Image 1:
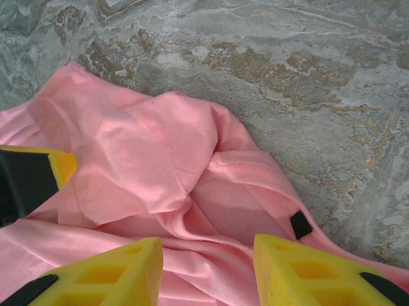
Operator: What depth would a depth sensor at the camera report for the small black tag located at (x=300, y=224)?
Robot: 17.7 centimeters
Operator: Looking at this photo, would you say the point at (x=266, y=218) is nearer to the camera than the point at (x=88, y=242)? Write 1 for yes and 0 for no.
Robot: 1
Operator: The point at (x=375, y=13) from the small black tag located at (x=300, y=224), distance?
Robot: 16.2 centimeters
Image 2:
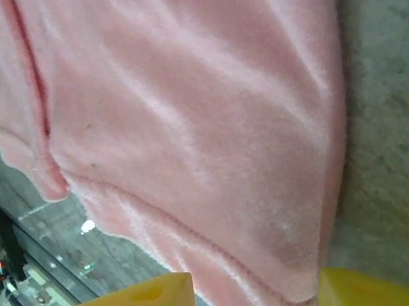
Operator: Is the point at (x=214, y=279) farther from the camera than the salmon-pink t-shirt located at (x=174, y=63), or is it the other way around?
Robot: the point at (x=214, y=279)
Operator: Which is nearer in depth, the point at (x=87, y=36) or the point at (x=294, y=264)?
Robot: the point at (x=294, y=264)
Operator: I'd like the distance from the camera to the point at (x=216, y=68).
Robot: 9.1 centimeters
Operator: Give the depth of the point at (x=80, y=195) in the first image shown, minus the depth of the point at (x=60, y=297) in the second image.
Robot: -6.4 centimeters
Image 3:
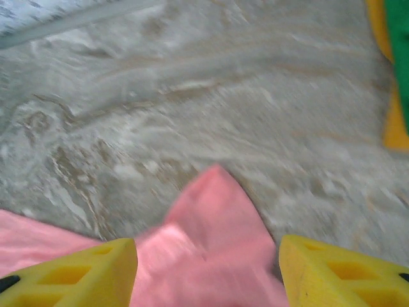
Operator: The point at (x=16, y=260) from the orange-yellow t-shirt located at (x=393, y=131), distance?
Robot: 41.8 centimeters
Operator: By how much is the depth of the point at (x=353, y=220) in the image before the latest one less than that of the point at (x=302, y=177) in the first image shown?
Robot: 10.4 centimeters
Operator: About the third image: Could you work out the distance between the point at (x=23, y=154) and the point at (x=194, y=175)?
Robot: 25.6 centimeters
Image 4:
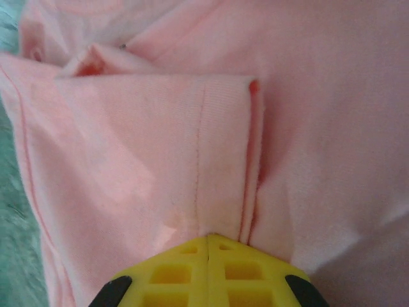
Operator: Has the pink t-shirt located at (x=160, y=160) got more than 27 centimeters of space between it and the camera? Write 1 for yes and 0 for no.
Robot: 0
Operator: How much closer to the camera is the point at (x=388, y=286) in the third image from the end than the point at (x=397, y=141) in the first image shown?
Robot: 9.1 centimeters
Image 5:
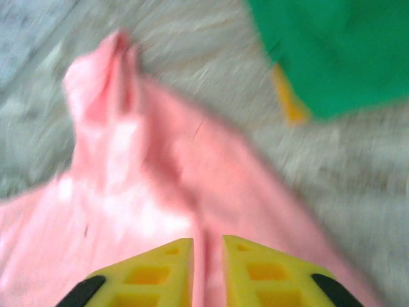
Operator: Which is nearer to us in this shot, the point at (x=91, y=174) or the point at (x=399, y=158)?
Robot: the point at (x=399, y=158)
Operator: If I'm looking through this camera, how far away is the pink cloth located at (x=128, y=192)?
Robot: 20.2 centimeters
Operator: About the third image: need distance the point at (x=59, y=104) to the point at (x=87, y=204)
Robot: 14.1 centimeters
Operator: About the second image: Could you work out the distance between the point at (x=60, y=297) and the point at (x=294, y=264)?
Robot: 27.8 centimeters
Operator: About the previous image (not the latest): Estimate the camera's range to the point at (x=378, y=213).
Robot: 7.0 centimeters
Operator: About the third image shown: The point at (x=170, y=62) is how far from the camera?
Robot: 27.1 centimeters
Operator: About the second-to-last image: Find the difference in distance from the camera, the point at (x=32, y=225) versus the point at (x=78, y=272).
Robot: 8.5 centimeters
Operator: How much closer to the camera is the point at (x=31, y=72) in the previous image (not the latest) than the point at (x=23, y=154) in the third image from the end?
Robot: 15.5 centimeters
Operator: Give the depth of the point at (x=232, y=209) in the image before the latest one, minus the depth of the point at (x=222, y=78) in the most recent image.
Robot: -8.2 centimeters
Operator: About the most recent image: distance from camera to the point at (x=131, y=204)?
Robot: 20.3 centimeters
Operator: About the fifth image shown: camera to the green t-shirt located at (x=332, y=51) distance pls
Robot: 9.8 centimeters
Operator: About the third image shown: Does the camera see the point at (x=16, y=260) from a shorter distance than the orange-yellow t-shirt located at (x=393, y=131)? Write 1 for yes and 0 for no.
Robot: 0
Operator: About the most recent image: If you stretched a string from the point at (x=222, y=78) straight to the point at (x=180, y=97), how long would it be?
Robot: 3.7 centimeters
